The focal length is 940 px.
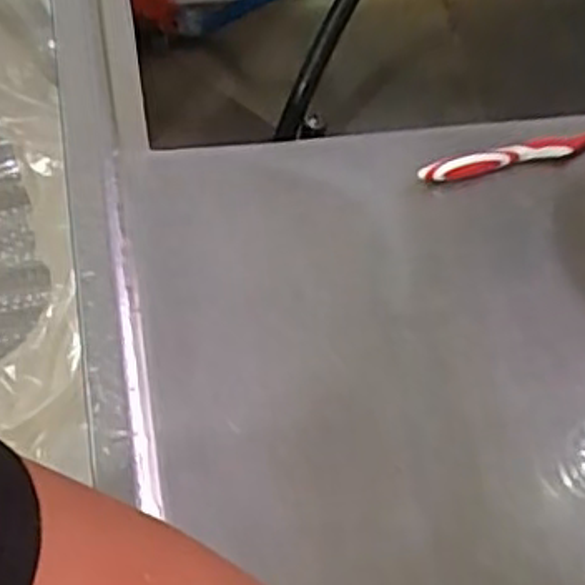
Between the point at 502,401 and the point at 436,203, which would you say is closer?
the point at 502,401

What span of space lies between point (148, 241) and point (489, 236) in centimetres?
23.5

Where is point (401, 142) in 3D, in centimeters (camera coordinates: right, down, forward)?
(7.6, -10.5, 68.4)

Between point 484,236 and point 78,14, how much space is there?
0.430m

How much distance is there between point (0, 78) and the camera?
3.258 ft

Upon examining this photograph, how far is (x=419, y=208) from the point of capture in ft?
2.223

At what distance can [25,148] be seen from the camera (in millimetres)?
1046

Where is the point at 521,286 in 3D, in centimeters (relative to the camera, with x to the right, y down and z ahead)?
(15.1, -0.3, 64.2)

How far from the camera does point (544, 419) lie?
1.861 feet

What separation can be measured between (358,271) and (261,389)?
0.367ft

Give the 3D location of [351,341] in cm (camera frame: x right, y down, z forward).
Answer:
(3.9, 3.4, 63.6)

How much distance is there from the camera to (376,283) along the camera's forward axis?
65.6cm

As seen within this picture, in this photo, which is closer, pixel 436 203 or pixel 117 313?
pixel 117 313

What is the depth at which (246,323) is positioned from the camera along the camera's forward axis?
638mm

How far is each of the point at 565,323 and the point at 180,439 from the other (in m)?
0.253

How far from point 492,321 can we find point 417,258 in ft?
0.234

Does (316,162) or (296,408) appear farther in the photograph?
(316,162)

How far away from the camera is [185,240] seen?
0.656m

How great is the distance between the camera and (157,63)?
1.217 metres

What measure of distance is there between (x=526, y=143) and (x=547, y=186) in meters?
0.036

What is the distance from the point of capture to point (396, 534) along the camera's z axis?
1.869 feet
